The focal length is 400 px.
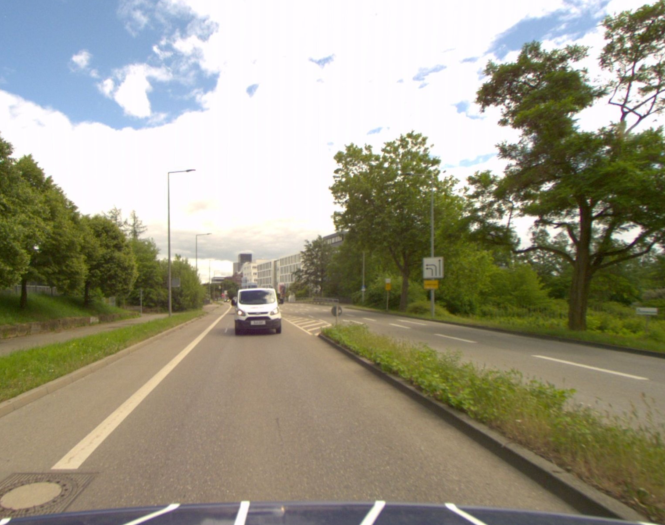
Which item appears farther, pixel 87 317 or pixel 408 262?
pixel 408 262

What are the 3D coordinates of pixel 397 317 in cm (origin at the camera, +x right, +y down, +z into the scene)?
(405, 390, 2880)

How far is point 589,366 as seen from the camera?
10.4 meters

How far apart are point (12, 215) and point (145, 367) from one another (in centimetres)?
1135

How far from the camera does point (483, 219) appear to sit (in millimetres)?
21887

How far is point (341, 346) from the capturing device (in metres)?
11.4

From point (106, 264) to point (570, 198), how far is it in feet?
92.7

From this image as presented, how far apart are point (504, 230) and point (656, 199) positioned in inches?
247

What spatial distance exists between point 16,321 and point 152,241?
3439 cm

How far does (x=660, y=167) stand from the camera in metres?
14.8

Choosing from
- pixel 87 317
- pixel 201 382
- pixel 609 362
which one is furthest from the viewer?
pixel 87 317

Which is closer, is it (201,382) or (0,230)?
(201,382)

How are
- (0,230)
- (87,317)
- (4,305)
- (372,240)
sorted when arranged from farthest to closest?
(372,240) > (87,317) > (4,305) > (0,230)

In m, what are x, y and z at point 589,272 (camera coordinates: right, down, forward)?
(9.54, 0.51, 18.05)

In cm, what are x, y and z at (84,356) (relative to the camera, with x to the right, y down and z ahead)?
(-633, 236, 894)

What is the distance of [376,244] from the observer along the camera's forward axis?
40.3 metres

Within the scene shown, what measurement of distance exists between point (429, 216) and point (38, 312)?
30.0 m

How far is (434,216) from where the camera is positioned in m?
31.7

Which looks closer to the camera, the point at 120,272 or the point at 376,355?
the point at 376,355

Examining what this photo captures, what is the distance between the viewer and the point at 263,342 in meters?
13.7

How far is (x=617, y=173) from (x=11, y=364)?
16.9 metres

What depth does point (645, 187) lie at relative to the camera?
14251 millimetres

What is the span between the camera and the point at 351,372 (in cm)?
834
